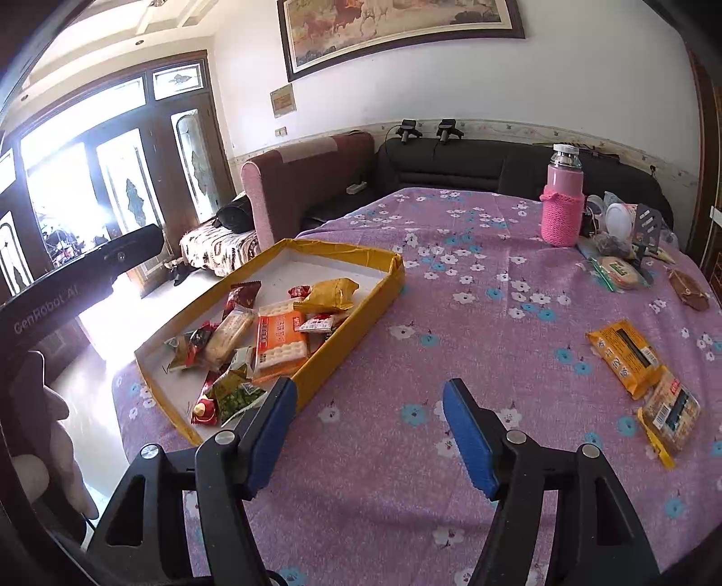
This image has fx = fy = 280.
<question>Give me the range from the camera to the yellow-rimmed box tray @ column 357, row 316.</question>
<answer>27.3 cm.</answer>
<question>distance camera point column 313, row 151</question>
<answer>140.4 cm.</answer>
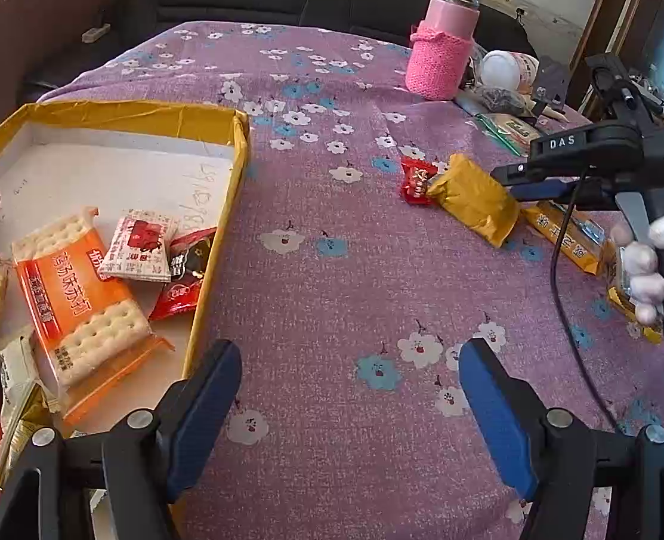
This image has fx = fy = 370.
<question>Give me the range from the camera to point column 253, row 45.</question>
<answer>50.9 cm.</answer>
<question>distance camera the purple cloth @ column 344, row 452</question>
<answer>15.6 cm.</answer>
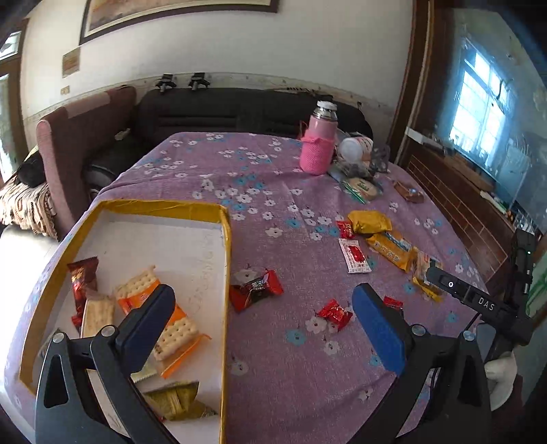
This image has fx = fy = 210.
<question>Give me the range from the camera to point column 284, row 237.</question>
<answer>33.4 cm.</answer>
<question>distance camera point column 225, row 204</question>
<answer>38.5 cm.</answer>
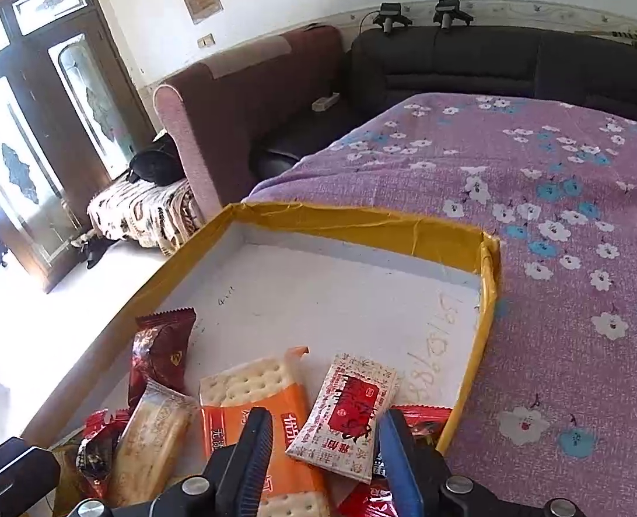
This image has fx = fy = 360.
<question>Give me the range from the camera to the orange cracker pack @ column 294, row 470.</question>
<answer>13.7 cm.</answer>
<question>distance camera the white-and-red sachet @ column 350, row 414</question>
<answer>14.9 cm.</answer>
